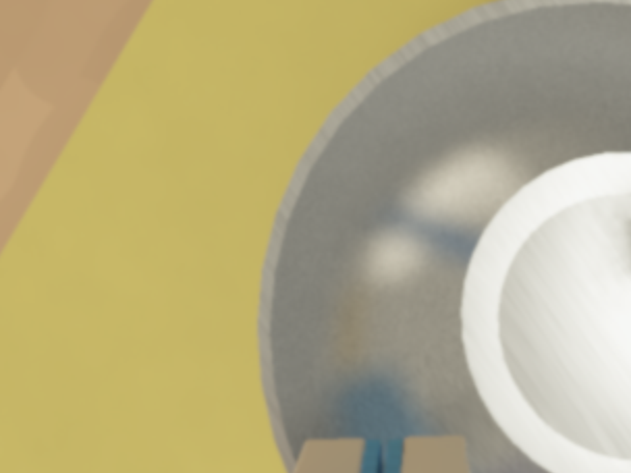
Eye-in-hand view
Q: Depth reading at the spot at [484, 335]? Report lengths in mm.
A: 245 mm.
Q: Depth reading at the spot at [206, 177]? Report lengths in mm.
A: 280 mm.
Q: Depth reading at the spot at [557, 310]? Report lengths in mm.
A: 236 mm.
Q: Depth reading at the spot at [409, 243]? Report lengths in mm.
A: 241 mm.
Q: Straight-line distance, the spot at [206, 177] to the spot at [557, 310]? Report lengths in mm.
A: 95 mm.
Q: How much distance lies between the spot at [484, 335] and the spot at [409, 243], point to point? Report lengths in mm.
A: 27 mm.
